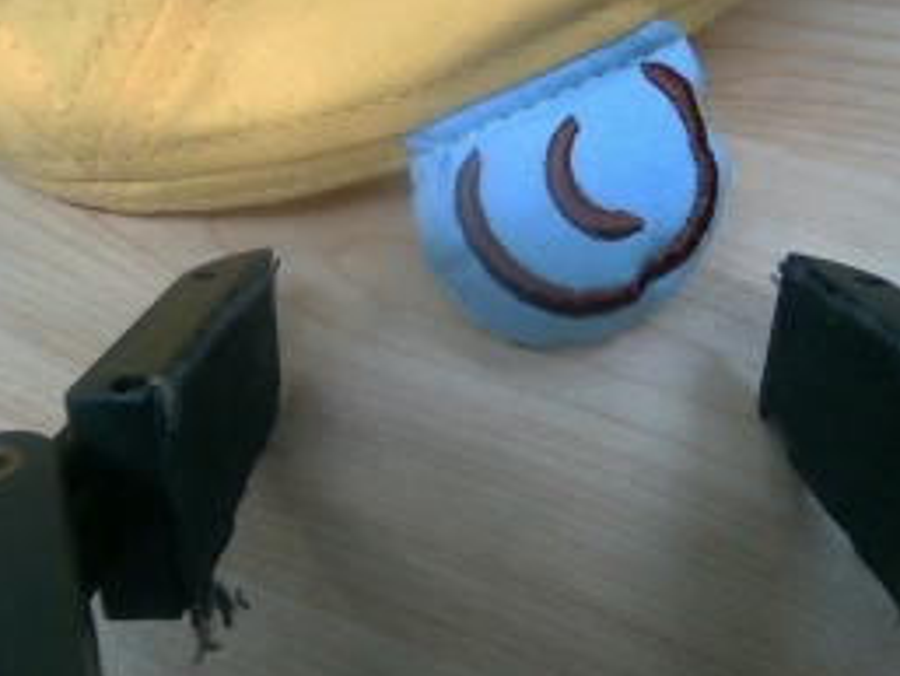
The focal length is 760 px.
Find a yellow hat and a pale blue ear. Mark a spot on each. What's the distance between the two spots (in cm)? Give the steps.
Yellow hat: pixel (176, 26), depth: about 10.3 cm
Pale blue ear: pixel (569, 173), depth: about 9.9 cm
Difference in the image plane: about 5.6 cm
Depth difference = 10.3 - 9.9 = 0.4 cm
Total distance = sqrt(difference in the image plane^2 + depth difference^2) = sqrt(5.6^2 + 0.4^2) = 5.6 cm
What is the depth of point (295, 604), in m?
0.096
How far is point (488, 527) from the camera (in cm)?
10.1
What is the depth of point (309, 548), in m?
0.100
